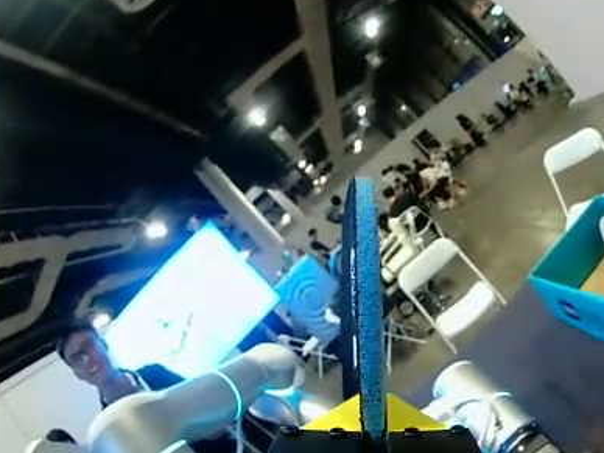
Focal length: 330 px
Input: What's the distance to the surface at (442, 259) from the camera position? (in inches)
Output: 74.0
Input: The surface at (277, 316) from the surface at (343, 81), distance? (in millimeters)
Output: 5295
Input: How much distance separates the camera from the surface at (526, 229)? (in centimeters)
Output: 268.8
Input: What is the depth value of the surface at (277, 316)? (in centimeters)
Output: 469.4
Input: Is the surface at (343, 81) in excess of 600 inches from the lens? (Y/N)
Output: N.
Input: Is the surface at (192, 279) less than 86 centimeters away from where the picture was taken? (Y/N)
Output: N.
